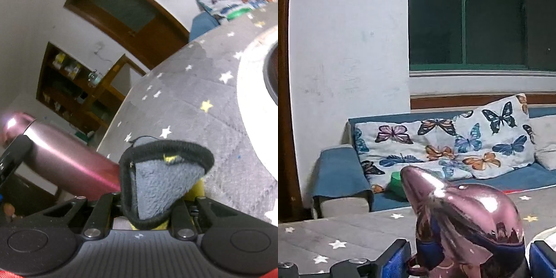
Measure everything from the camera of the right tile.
- farther of the spot at pixel (x=515, y=26) and the shiny pink metal bottle @ (x=468, y=236): the spot at pixel (x=515, y=26)
- which nearer the spot at pixel (x=415, y=105) vs the spot at pixel (x=333, y=141): the spot at pixel (x=333, y=141)
- the spot at pixel (x=335, y=63) observed depth: 2.18 m
- the spot at pixel (x=278, y=210) distance to camera: 2.43 m
- camera range to the spot at pixel (x=489, y=34): 3.15 m
- measured depth of the spot at pixel (x=325, y=250): 0.51 m
- distance the shiny pink metal bottle @ (x=468, y=236) to the spot at pixel (x=489, y=34): 3.29 m
